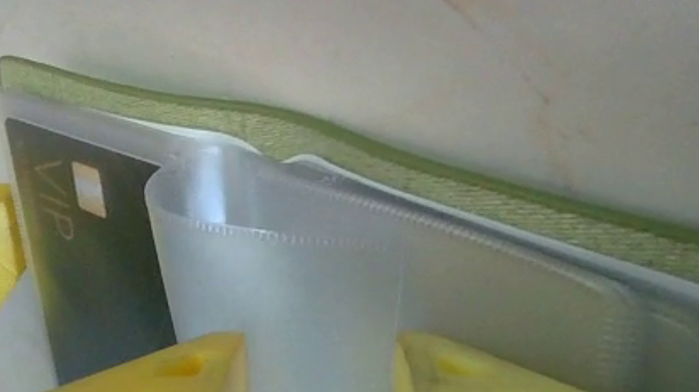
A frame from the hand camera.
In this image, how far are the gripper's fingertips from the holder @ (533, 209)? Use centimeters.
3.7 centimeters.

